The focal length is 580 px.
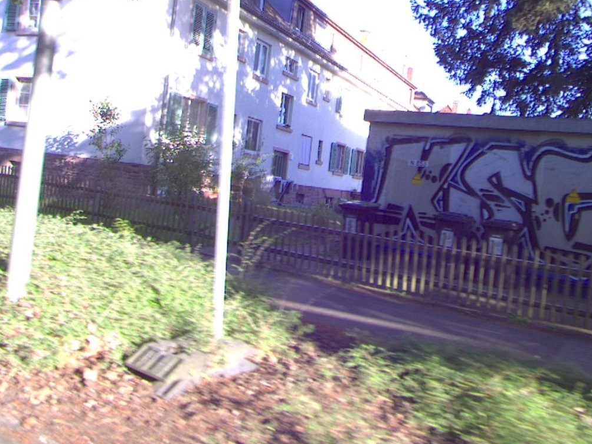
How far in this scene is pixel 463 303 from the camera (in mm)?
7535

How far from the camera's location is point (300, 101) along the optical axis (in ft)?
81.1

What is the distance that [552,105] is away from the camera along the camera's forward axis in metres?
15.4

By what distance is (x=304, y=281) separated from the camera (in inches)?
319

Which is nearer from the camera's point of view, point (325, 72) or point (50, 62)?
point (50, 62)

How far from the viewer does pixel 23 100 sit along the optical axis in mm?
19233

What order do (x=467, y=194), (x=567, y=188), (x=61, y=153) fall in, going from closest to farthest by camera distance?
1. (x=567, y=188)
2. (x=467, y=194)
3. (x=61, y=153)

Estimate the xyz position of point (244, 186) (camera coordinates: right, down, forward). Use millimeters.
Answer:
(-1367, -921, 15685)

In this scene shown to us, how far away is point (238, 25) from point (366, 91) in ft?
93.0

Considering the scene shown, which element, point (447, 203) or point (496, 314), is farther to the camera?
point (447, 203)

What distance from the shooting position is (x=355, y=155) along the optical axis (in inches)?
1219

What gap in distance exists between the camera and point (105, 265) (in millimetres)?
5293

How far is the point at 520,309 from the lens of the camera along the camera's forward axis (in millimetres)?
6808

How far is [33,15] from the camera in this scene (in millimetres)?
19165

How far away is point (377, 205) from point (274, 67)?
13.2m

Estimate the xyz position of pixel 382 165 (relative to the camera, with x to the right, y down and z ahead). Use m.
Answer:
(1.68, -1.05, 11.10)

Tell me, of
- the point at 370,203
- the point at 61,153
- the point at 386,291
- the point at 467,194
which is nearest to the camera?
the point at 386,291

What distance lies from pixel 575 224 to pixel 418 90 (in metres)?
34.7

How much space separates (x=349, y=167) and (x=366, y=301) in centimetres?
2384

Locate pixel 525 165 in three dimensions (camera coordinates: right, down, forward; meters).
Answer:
(3.83, -0.90, 9.46)

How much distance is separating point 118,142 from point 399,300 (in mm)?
11818

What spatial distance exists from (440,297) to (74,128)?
46.3 ft
